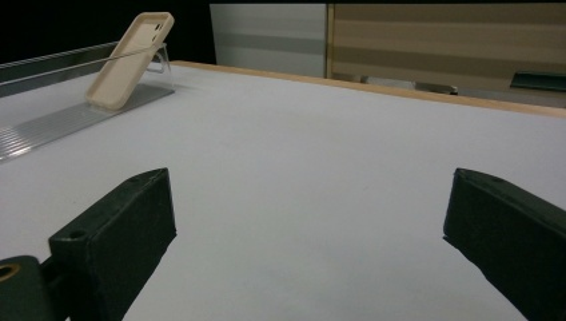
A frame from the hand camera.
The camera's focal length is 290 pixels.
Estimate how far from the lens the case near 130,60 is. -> 0.396 m or so.
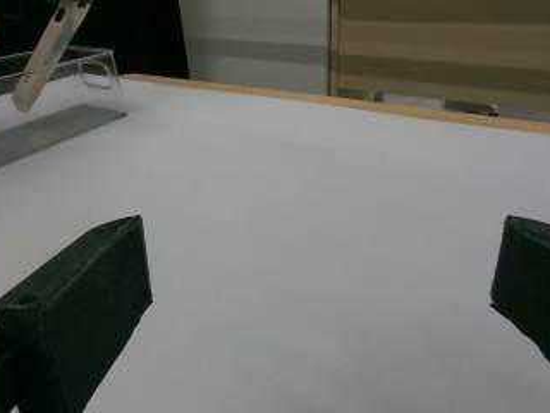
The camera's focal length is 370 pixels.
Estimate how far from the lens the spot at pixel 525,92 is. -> 1.223 m or so.
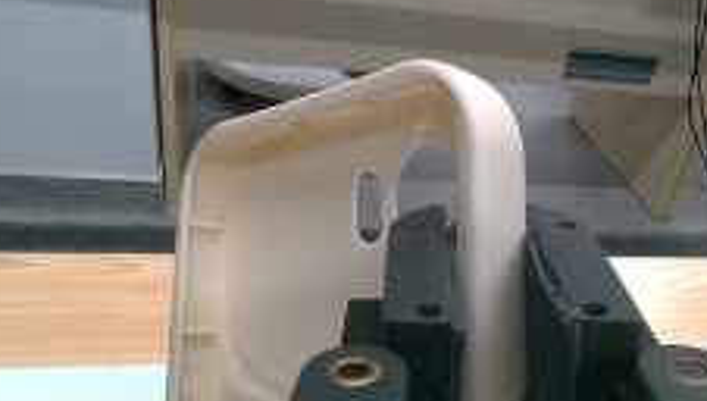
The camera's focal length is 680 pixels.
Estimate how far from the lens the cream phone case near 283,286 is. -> 0.167 m or so.
